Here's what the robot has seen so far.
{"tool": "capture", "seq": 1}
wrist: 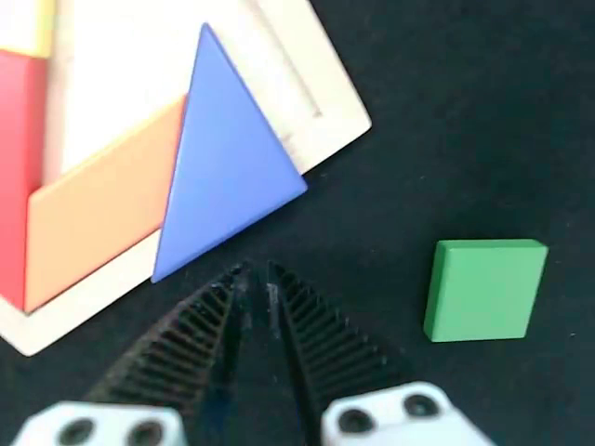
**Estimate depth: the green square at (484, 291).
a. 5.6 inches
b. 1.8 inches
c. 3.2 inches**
a

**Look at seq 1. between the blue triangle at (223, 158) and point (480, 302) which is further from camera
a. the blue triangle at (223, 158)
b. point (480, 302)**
b

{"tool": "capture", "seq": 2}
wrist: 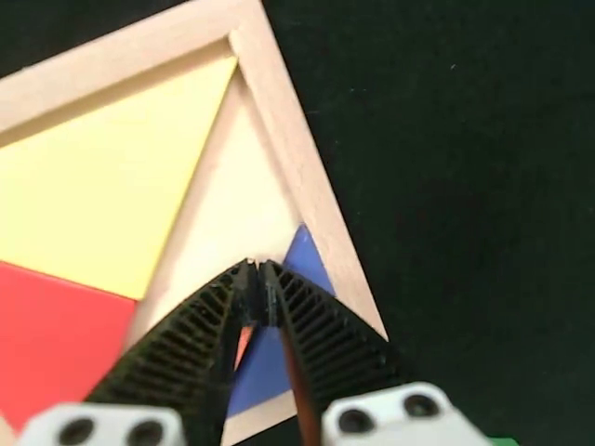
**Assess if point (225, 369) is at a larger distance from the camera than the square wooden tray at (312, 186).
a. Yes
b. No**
b

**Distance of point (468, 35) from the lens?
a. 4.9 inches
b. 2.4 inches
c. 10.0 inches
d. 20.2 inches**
a

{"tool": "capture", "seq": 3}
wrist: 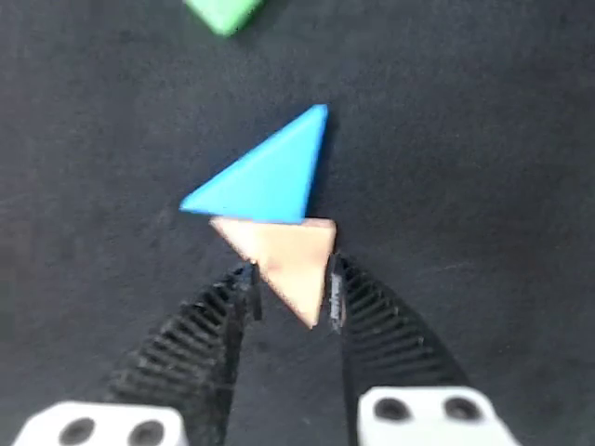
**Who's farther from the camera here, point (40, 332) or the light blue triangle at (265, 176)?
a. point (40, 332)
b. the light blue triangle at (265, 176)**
a

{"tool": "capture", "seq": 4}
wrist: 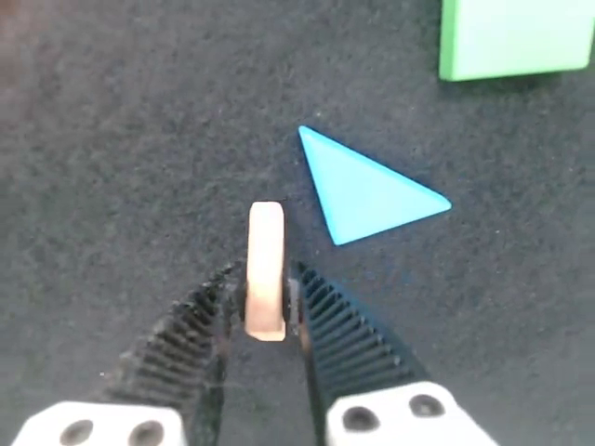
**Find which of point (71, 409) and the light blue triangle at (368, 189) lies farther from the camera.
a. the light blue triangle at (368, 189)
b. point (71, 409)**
a

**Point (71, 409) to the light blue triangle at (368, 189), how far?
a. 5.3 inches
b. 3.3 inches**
b

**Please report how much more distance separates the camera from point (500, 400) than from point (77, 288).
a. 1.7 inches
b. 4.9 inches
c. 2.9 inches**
a

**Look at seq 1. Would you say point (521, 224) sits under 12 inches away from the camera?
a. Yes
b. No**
a

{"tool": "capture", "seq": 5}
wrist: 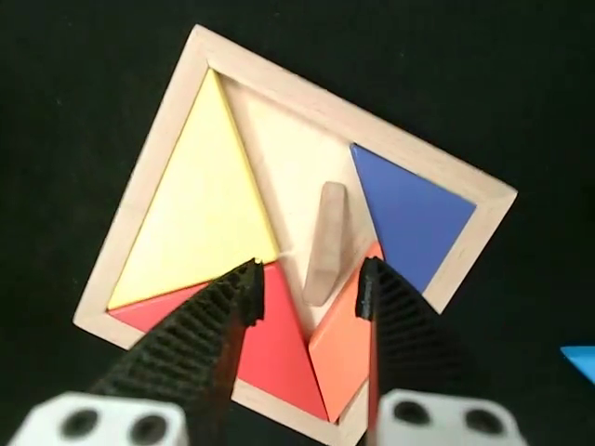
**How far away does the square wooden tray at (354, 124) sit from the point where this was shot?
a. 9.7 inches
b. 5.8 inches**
b

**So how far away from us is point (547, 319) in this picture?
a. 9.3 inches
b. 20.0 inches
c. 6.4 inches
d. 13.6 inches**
c

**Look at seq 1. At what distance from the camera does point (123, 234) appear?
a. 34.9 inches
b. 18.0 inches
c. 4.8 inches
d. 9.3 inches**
c

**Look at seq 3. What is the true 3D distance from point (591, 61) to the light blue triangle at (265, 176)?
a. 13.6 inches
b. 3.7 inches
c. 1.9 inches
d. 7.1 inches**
b

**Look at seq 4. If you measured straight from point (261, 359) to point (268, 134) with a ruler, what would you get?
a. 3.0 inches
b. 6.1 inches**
a

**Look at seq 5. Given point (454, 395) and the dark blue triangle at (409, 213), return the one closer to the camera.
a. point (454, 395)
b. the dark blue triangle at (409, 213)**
a

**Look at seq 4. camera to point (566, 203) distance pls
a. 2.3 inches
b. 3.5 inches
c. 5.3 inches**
c

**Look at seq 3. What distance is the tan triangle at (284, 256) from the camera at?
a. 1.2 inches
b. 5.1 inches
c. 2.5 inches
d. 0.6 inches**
b

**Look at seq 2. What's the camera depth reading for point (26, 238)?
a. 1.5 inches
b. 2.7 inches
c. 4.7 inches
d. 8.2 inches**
c

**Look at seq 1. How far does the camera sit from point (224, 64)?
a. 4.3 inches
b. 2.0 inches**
a

